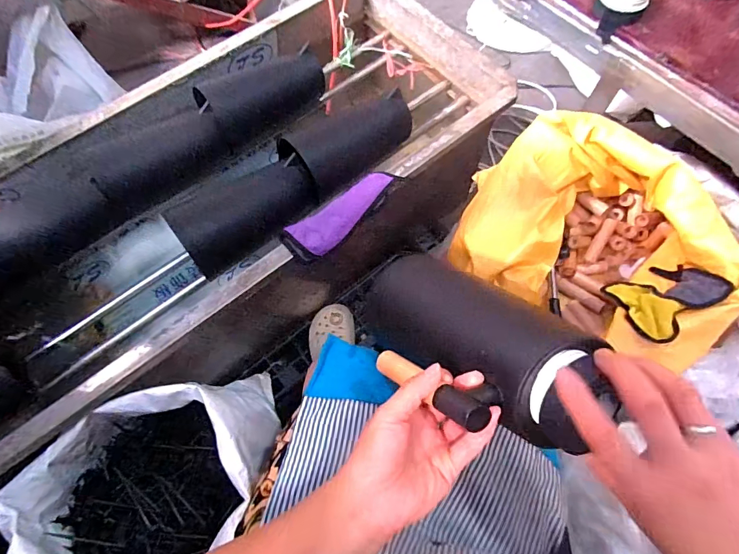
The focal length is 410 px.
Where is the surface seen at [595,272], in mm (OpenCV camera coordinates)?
(393, -7, 718)

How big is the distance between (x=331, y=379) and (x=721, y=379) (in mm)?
489

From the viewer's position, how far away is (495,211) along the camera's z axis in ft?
2.10

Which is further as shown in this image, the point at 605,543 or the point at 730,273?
the point at 730,273

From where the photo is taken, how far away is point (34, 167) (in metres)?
0.77

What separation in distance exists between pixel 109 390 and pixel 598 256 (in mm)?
810

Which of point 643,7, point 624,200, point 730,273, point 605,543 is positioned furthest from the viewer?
point 624,200

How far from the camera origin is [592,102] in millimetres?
696

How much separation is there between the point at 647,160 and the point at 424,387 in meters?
0.52

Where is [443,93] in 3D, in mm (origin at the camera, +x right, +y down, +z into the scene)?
(163, -404, 908)

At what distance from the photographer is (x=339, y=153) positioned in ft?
2.38

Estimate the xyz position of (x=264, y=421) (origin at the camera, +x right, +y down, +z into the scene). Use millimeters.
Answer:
(-191, 263, 750)

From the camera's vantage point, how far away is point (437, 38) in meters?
0.84

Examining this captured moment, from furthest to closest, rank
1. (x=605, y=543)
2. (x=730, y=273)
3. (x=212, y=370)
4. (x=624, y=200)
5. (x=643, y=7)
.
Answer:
1. (x=212, y=370)
2. (x=624, y=200)
3. (x=643, y=7)
4. (x=730, y=273)
5. (x=605, y=543)

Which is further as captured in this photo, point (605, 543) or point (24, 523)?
point (24, 523)

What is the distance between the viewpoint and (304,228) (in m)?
0.67

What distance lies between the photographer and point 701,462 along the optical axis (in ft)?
0.79

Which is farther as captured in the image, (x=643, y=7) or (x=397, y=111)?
(x=397, y=111)

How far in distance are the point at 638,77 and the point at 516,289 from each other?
0.36 metres

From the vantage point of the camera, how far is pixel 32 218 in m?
0.81

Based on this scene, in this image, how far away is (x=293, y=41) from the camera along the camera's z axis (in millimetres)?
877

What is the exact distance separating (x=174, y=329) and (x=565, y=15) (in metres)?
0.78

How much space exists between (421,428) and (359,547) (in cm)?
9.7
